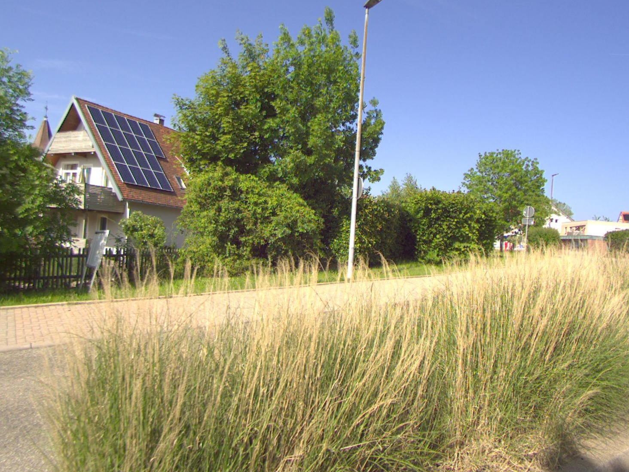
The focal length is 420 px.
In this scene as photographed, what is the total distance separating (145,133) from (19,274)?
75.3ft

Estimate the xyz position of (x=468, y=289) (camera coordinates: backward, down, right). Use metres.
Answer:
(-2.81, 0.34, 1.00)

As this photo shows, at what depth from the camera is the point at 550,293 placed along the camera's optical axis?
3048 mm

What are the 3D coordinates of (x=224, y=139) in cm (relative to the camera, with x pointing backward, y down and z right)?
(-1274, -281, -276)

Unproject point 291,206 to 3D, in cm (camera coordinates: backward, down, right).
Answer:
(-1235, -85, -68)

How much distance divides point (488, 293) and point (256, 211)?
951 centimetres

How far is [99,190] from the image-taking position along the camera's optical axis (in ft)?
78.9

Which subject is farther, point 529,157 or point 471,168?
point 471,168

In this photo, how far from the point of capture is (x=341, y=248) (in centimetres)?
1426

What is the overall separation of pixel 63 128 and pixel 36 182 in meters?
23.2

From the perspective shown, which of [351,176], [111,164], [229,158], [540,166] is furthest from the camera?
[540,166]

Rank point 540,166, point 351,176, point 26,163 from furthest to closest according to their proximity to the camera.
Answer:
point 540,166
point 351,176
point 26,163

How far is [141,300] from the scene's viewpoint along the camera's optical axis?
25.2 feet

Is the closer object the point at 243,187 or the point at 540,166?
the point at 243,187

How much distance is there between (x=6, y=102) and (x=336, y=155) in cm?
968

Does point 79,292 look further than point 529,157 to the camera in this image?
No

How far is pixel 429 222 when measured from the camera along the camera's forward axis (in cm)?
1751

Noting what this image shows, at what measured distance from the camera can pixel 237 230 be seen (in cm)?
1247

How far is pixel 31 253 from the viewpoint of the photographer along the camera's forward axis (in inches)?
368

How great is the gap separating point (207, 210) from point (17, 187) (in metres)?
4.80

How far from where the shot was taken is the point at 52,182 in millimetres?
8101

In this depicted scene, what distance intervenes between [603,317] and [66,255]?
1083cm

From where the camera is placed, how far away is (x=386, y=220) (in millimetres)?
15759
